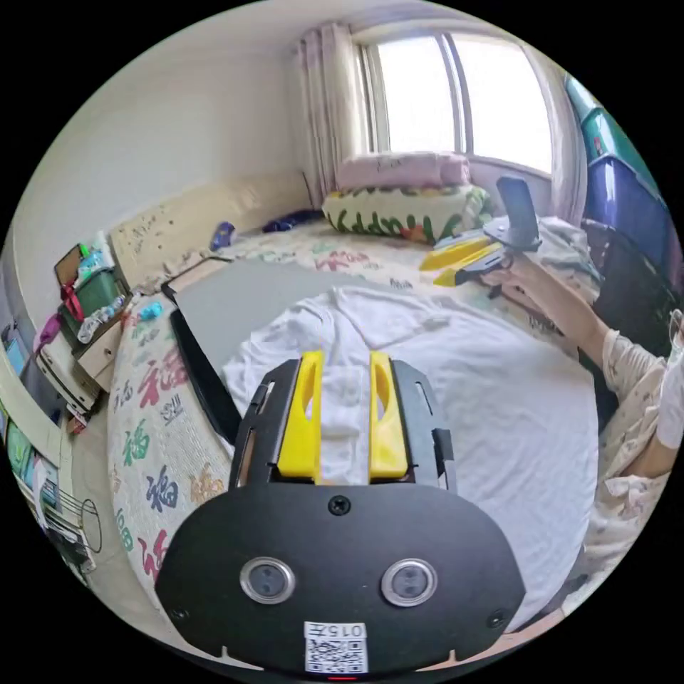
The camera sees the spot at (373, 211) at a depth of 142cm.
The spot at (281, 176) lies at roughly 236cm from the camera.
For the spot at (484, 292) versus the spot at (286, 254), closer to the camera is the spot at (484, 292).
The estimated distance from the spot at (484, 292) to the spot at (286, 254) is 134cm.
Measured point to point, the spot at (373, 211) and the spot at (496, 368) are 156cm apart.
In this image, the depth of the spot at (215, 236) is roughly 210cm.
